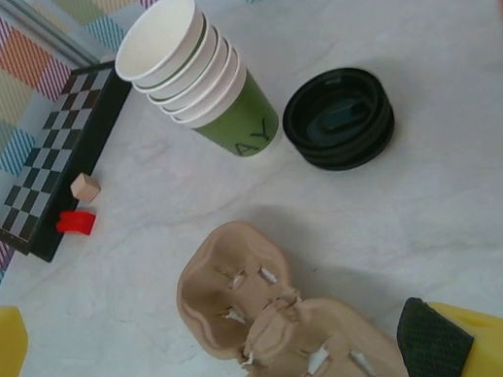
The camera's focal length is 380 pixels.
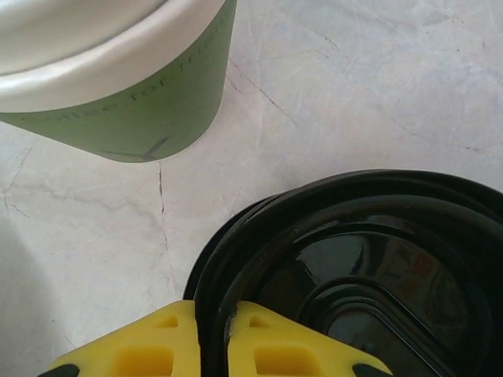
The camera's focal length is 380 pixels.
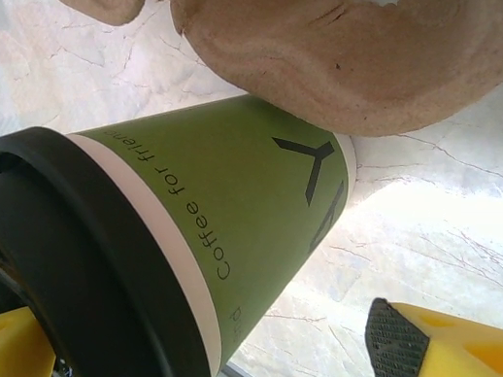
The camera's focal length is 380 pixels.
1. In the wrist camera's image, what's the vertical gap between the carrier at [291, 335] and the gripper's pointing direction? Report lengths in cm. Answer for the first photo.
down 15 centimetres
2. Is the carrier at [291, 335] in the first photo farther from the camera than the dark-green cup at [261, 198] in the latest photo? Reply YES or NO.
YES
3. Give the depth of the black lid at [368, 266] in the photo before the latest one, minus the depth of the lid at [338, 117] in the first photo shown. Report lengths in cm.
-24 centimetres
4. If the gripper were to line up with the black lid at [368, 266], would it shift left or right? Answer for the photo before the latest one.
right
